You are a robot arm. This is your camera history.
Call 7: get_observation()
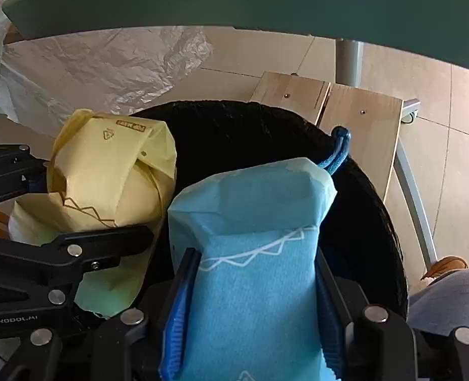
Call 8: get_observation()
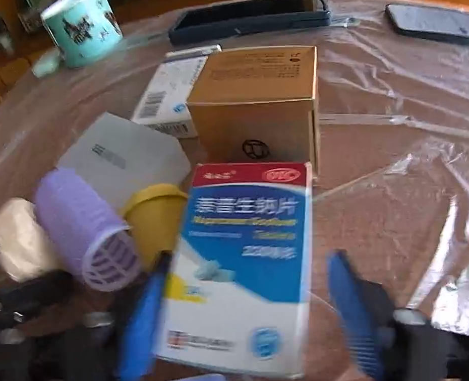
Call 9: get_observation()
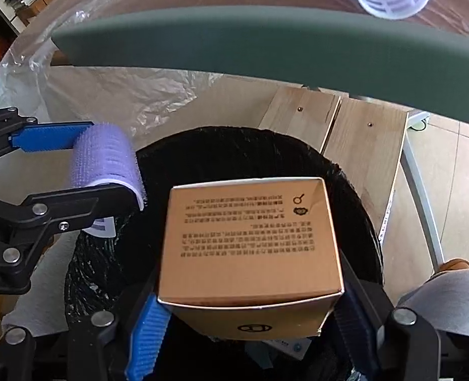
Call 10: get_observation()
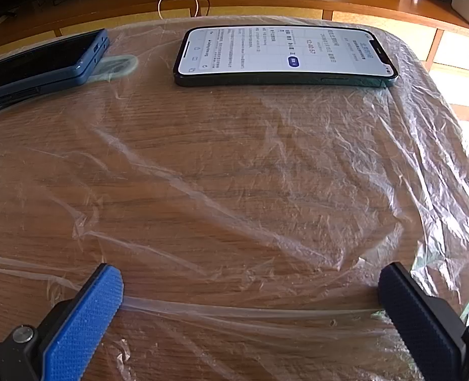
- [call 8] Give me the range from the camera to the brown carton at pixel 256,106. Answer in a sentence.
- That's 4.9 inches.
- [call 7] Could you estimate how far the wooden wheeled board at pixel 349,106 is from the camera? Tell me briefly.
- 17.7 inches from the camera.
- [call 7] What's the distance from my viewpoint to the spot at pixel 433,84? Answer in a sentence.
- The spot at pixel 433,84 sits about 36.5 inches away.
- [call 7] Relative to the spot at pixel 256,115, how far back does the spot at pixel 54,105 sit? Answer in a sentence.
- The gap is 6.9 inches.
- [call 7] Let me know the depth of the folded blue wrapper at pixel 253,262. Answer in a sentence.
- I'd estimate 3.9 inches.
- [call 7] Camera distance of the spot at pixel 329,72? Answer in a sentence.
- Its depth is about 40.7 inches.
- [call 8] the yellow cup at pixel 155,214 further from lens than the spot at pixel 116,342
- Yes
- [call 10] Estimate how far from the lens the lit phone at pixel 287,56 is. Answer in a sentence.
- That's 7.0 inches.
